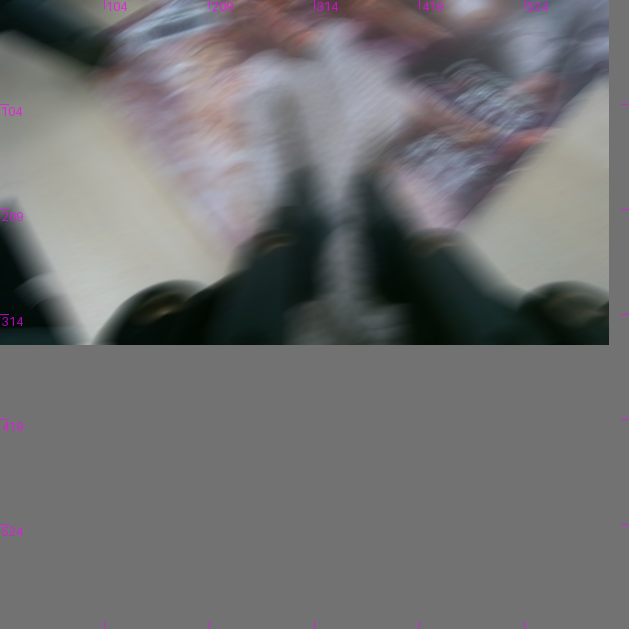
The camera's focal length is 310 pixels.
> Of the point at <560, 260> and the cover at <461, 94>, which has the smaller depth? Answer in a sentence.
Between the point at <560, 260> and the cover at <461, 94>, the one closer to the camera is the point at <560, 260>.
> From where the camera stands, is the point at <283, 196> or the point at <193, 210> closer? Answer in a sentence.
Weighing the point at <283, 196> against the point at <193, 210> for camera distance, the nearer is the point at <283, 196>.
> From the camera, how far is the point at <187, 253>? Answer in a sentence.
The scene depth at the point at <187, 253> is 4.6 in.
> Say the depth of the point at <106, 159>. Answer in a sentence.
Measured from the camera, the point at <106, 159> is 5.3 in away.
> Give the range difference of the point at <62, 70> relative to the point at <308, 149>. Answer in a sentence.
Measured from the camera, the point at <62, 70> sits behind the point at <308, 149> by 2.9 in.
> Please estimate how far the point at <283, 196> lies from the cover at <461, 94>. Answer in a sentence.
The point at <283, 196> and the cover at <461, 94> are 3.7 in apart.
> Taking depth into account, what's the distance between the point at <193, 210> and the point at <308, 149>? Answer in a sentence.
From the point at <193, 210> to the point at <308, 149> it is 2.5 in.
